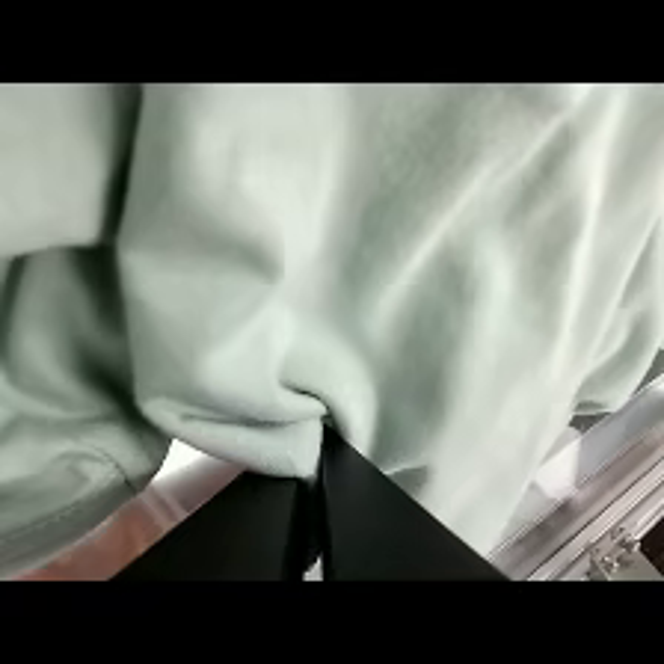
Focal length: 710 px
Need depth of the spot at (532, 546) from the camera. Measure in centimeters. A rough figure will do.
40 centimeters

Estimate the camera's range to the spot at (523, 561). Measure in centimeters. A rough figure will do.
40 centimeters

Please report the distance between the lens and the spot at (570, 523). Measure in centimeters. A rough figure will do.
41 centimeters

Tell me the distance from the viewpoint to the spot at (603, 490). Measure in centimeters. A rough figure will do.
42 centimeters

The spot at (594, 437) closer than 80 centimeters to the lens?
Yes

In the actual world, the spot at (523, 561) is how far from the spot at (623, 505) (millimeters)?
82 millimeters

